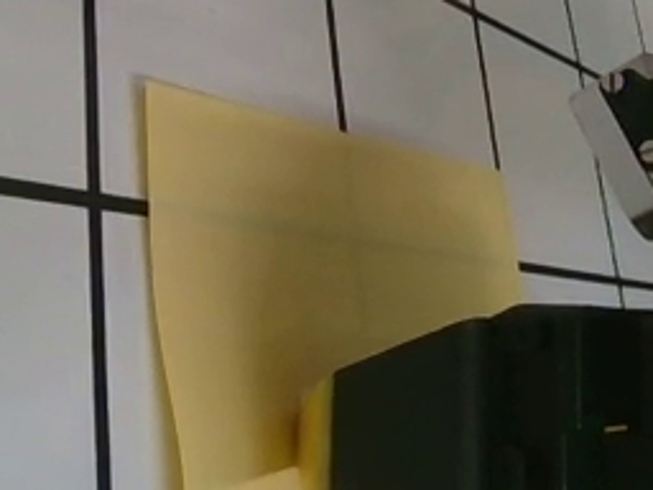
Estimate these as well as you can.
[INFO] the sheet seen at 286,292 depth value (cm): 27.1
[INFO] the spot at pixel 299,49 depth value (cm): 29.6
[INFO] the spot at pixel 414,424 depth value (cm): 21.5
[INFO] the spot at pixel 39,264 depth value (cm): 20.6
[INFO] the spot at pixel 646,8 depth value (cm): 58.5
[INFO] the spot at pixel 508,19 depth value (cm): 42.4
